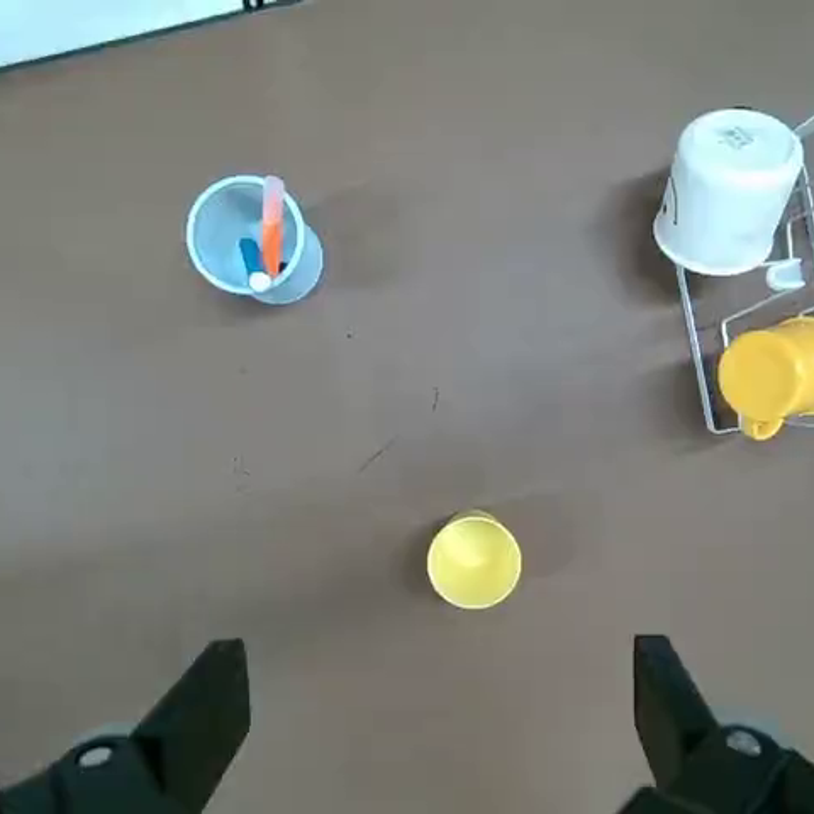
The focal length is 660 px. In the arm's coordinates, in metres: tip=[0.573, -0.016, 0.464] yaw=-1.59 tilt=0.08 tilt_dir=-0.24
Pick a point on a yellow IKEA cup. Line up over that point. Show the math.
Yellow IKEA cup: pixel (791, 368)
Going straight down, the gripper lands at: (466, 451)
Error right in the picture ≈ 0.224 m
Error up in the picture ≈ 0.071 m
Picture right, in the arm's axes = (cos(yaw), sin(yaw)) = (cos(-1.59), sin(-1.59)) = (-0.019, -1.000)
Picture up, in the arm's axes = (-sin(yaw), cos(yaw)) = (1.000, -0.019)
Move = error right × picture right + error up × picture up = 0.224 × (-0.019, -1.000) + 0.071 × (1.000, -0.019) = (0.067, -0.225) m
New position = tip + move = (0.573, -0.016) + (0.067, -0.225) = (0.640, -0.241) m
Length of the move = √(0.067² + (-0.225)²) = 0.235 m
Lined up before moving (within 0.02 m)? 0.235 ≥ 0.02, so no
